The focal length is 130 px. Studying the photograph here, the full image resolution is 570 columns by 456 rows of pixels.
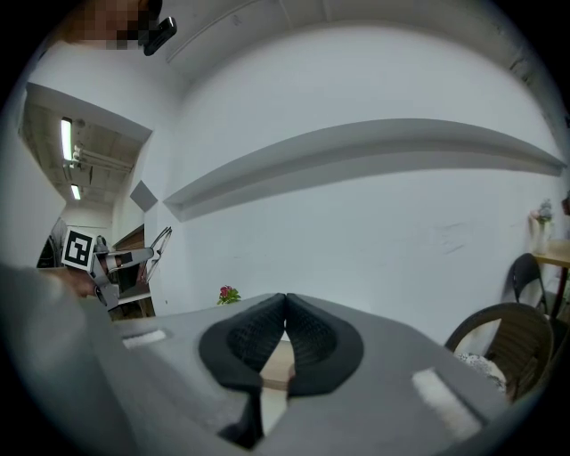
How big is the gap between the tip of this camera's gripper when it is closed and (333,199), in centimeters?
52.3

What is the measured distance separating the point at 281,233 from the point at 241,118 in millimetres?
623

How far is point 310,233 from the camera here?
58.1 centimetres

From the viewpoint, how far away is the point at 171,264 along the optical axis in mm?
811

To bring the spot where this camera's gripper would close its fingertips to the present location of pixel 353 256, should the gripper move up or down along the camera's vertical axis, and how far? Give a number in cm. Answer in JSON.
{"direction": "down", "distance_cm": 7.2}

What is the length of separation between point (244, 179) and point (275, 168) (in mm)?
195

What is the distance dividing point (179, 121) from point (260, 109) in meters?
1.024

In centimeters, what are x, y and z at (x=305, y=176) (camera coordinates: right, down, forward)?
(9.3, -23.2, 60.1)

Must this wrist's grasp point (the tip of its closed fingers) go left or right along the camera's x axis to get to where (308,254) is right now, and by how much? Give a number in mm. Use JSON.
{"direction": "right", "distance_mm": 107}

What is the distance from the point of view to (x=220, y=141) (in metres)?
0.597

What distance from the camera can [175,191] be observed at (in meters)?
0.721

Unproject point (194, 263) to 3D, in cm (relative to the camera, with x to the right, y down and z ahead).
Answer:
(-66.3, 26.6, 85.1)

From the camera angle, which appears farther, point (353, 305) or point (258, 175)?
point (258, 175)

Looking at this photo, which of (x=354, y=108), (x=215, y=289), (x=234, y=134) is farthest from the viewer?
(x=215, y=289)

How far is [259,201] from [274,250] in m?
0.260

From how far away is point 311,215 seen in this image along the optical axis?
1.916 ft

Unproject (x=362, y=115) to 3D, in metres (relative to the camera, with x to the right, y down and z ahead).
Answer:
(0.282, -0.408, 0.368)

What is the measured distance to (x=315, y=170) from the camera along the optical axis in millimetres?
586

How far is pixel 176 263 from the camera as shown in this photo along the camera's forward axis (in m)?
0.854

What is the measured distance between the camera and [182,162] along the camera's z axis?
0.726 m

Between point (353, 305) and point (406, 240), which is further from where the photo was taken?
point (353, 305)

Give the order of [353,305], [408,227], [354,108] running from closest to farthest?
[354,108] → [408,227] → [353,305]

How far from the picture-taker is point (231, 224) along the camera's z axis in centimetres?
73.6

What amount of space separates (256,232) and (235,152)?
399 millimetres

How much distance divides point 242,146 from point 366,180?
562 mm

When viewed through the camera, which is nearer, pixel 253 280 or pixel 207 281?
pixel 253 280

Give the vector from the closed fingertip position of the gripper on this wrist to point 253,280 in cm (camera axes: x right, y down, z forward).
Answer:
(-16.4, 23.4, 56.3)
